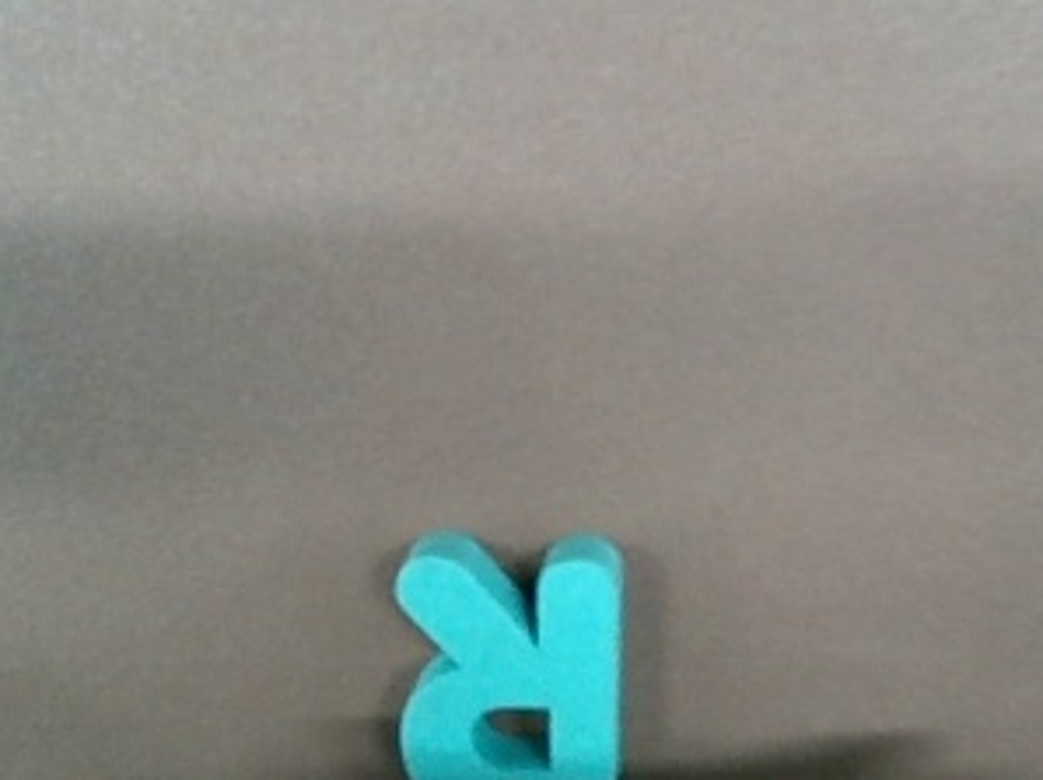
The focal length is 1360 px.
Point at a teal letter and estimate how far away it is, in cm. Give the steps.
Position in the image: (512, 659)
Opposite edges: (422, 678), (618, 683)
Size in the image = √((618 − 422)² + (683 − 678)²) = 196 px
Physical size ≈ 2.2 cm
Depth = focal length × physical size / size in the image = 1360 × 2.2 / 196 = 15.3 cm
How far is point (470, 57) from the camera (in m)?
0.147
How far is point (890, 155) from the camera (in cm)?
14.9
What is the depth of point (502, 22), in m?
0.146
